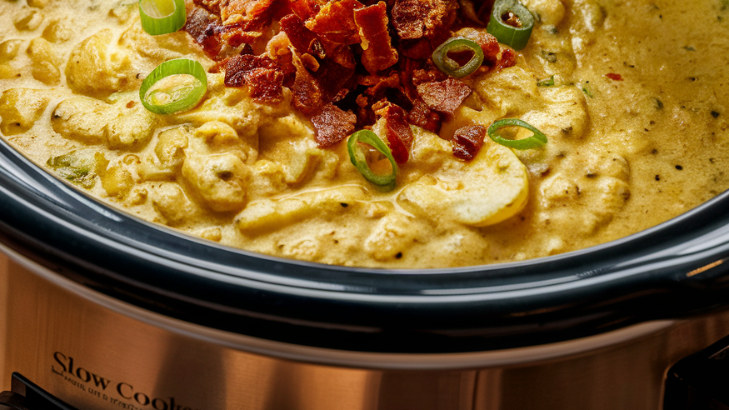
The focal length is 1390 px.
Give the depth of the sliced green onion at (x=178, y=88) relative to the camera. about 40.5 centimeters
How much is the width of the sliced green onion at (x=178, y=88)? about 2.0 centimeters
